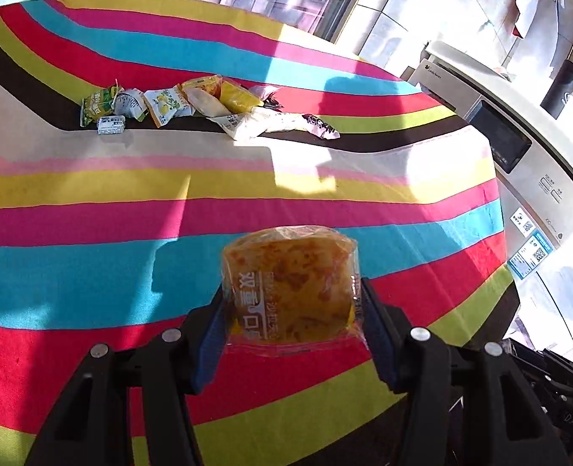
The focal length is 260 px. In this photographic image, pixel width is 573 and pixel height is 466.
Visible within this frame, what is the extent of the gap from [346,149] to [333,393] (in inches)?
15.16

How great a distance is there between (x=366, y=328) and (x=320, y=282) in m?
0.028

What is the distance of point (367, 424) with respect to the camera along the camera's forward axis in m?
0.140

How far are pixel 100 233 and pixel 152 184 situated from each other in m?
0.073

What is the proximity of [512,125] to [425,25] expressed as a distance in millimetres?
388

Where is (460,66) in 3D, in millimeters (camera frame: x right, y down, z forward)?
(468, -445, 480)

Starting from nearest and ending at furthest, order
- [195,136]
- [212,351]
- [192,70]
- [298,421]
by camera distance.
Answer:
[212,351] → [298,421] → [195,136] → [192,70]

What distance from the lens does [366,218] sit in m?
0.305

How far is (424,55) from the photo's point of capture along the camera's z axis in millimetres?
579

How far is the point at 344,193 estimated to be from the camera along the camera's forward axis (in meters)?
0.325

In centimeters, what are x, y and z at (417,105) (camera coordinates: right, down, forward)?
(30.2, -29.2, 49.7)

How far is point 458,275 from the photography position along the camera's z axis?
0.992ft

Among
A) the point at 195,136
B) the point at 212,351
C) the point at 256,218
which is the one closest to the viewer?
the point at 212,351

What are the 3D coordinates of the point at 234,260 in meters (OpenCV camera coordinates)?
(-0.021, 0.011, 0.105)

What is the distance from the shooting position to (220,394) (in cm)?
12.8

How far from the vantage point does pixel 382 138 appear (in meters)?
0.466

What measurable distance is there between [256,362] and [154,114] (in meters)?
0.306

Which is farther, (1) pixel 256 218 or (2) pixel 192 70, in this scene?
(2) pixel 192 70

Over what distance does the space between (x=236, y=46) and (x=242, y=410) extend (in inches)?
19.87

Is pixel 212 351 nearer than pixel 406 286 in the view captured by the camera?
Yes

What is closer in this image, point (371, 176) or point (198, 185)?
point (198, 185)

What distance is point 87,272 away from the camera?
140 mm

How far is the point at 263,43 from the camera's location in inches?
15.81
